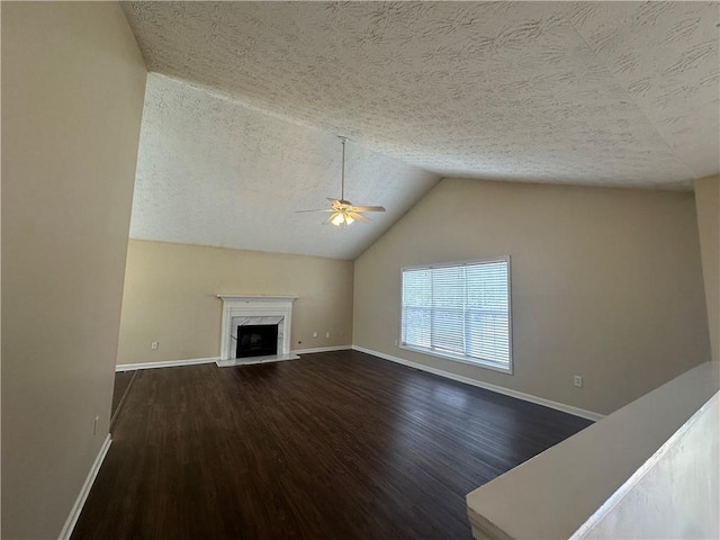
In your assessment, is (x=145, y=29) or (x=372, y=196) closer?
(x=145, y=29)

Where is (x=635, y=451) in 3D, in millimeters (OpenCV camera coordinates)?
(848, 560, 890)

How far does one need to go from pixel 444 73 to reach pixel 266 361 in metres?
5.90

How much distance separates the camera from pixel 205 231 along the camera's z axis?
557 cm

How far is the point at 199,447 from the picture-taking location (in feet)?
8.83

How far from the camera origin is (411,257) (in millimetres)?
6105

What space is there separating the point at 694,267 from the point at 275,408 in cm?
474

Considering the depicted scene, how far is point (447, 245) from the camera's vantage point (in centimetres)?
534

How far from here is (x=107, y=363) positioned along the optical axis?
2379 millimetres

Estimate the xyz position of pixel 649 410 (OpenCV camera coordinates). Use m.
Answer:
(1.25, 0.61, 1.25)

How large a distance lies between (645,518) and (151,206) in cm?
599

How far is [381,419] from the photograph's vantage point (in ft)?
11.0

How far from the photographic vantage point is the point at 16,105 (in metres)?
0.93

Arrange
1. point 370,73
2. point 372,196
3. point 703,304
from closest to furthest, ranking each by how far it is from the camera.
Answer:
point 370,73
point 703,304
point 372,196

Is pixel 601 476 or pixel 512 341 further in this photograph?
pixel 512 341

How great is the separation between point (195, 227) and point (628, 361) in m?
6.68

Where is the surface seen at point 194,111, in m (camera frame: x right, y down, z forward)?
(-1.91, -1.82, 3.33)

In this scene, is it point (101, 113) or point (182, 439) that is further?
point (182, 439)

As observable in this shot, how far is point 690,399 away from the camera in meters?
1.36

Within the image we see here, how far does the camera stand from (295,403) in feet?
12.5

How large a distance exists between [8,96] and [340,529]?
2487mm

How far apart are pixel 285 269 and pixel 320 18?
589 cm

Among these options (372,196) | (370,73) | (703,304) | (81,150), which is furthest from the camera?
(372,196)
